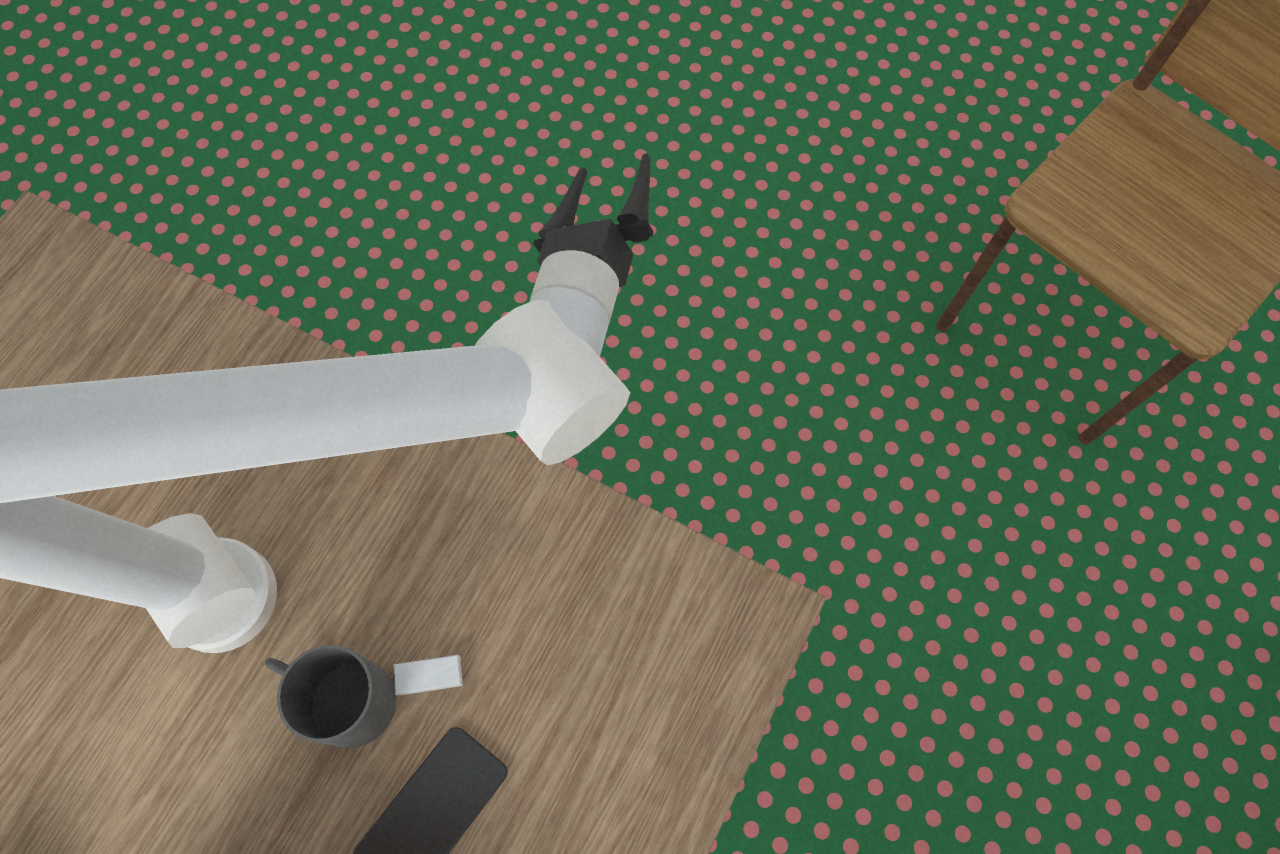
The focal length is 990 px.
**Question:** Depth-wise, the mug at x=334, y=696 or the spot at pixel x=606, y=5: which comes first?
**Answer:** The mug at x=334, y=696

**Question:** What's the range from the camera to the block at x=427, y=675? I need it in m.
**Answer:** Roughly 1.02 meters

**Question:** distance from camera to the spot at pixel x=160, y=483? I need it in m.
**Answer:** Roughly 1.10 meters

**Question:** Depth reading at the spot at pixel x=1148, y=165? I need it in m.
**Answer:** Roughly 1.78 meters

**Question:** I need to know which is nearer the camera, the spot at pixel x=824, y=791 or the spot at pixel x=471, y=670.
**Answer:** The spot at pixel x=471, y=670

